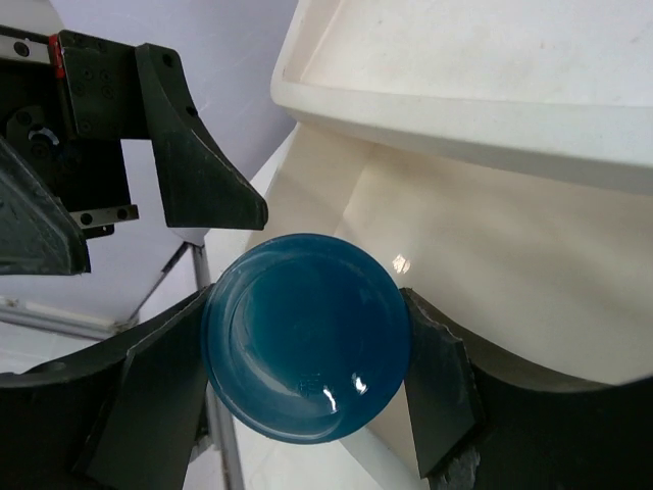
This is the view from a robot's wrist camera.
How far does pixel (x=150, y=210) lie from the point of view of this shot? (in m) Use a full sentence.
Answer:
Seen from the camera, pixel (x=150, y=210) lies at a depth of 0.789 meters.
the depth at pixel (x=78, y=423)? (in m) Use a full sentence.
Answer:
From the viewpoint of this photo, pixel (x=78, y=423) is 0.060 meters away.
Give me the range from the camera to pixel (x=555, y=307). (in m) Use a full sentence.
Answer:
Pixel (x=555, y=307) lies at roughly 0.184 meters from the camera.
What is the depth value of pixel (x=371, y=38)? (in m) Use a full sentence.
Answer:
Measured from the camera, pixel (x=371, y=38) is 0.216 meters away.
